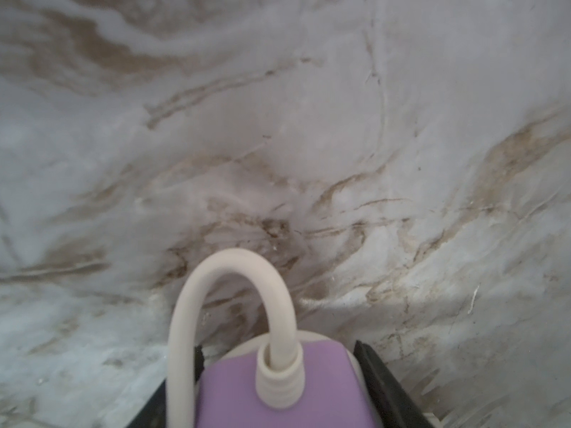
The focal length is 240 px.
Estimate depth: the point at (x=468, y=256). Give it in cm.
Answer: about 12.3cm
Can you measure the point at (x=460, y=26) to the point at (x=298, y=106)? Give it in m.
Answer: about 0.062m
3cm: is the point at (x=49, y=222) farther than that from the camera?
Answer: yes
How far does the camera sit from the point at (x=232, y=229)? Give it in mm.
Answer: about 87mm
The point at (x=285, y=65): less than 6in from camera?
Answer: yes
